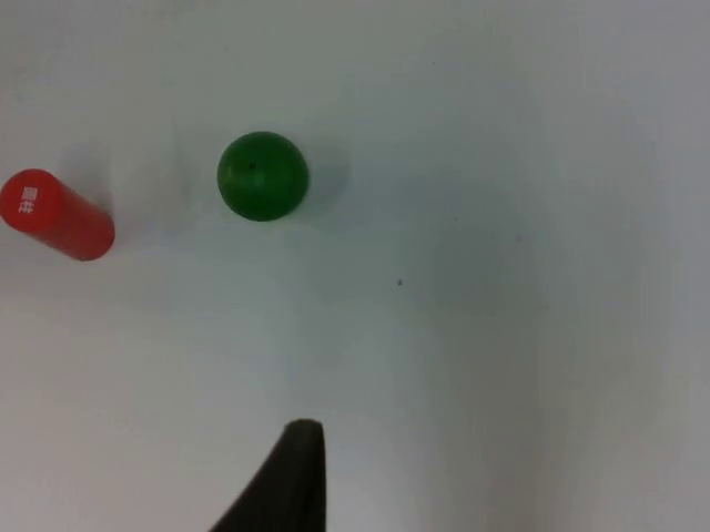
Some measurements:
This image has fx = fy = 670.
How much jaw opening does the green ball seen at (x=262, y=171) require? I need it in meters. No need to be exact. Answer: 0.04 meters
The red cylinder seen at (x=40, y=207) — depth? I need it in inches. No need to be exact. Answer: 12 inches
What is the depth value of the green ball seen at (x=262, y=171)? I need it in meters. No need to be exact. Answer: 0.31 meters
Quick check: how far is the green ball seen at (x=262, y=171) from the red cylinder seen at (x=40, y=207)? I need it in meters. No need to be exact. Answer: 0.10 meters
